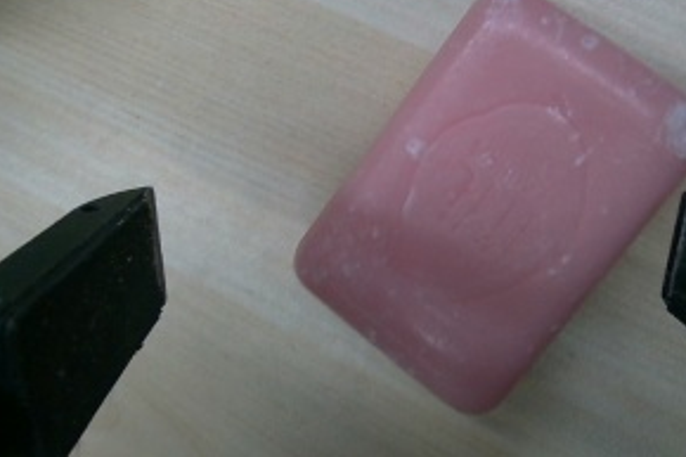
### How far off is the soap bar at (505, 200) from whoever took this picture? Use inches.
3.9 inches.

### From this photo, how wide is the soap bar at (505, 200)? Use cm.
4.9 centimeters.

